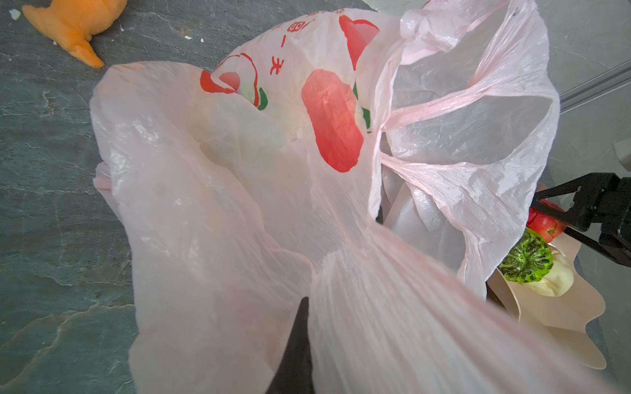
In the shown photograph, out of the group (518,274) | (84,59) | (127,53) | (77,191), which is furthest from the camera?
(518,274)

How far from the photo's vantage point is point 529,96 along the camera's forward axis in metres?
0.156

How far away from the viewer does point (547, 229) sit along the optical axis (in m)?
0.316

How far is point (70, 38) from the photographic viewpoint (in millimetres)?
187

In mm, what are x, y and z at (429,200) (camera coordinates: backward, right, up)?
(-214, 110, -12)

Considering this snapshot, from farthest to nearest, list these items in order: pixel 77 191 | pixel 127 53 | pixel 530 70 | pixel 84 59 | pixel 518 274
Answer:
1. pixel 518 274
2. pixel 127 53
3. pixel 84 59
4. pixel 77 191
5. pixel 530 70

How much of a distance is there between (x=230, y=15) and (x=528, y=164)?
0.355m

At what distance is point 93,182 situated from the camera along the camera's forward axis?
176 millimetres

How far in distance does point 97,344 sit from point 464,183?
0.979 ft

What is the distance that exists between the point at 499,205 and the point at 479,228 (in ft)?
0.076

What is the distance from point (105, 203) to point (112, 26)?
0.172 metres

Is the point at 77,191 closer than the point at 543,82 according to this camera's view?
No

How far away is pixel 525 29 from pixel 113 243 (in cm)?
32.0

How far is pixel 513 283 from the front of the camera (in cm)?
33.9

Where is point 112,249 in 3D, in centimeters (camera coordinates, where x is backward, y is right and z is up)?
(-17.0, -15.6, -4.4)

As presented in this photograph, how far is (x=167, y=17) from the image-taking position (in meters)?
0.247

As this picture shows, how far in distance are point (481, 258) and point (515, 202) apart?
50mm

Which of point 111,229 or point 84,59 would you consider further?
point 84,59

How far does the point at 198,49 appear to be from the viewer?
25.2 centimetres

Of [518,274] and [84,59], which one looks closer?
[84,59]

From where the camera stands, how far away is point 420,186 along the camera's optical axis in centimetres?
20.8

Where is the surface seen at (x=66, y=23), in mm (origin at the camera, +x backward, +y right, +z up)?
(-184, -208, 128)

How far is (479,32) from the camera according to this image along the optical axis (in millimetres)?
142
